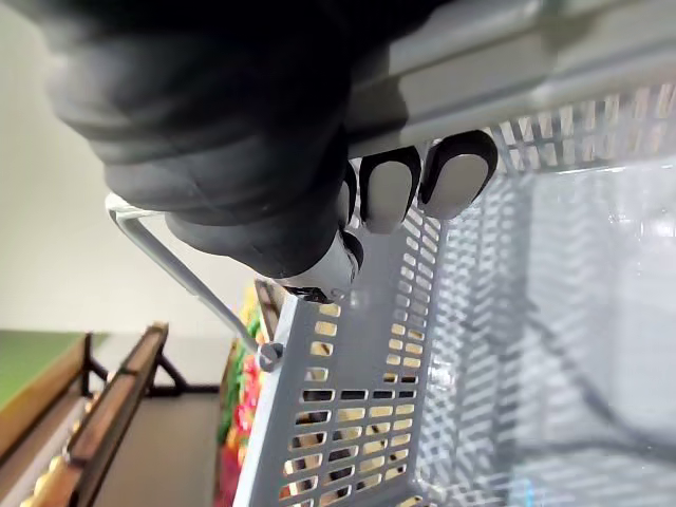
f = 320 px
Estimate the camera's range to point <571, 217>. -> 25.4 centimeters
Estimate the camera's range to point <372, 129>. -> 7.4 centimeters
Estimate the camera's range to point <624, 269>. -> 22.6 centimeters
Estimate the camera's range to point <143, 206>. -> 6.2 centimeters
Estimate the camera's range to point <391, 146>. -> 7.7 centimeters
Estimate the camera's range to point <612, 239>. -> 23.5 centimeters
